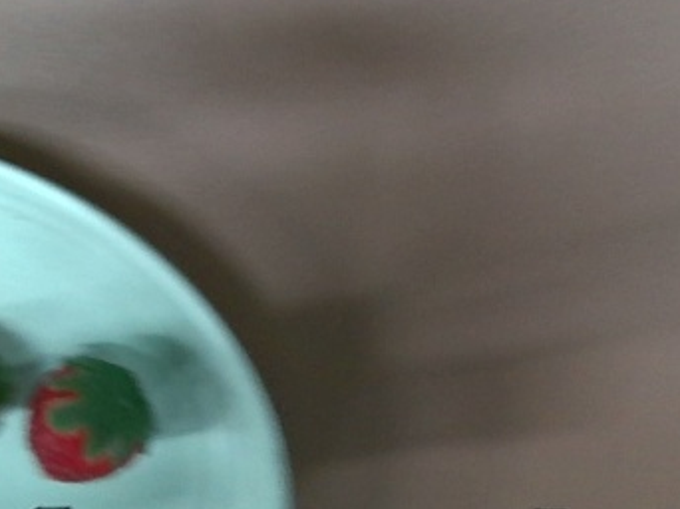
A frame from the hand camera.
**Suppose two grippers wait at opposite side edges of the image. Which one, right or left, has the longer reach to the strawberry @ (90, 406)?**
right

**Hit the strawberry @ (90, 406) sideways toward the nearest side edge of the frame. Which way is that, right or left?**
left

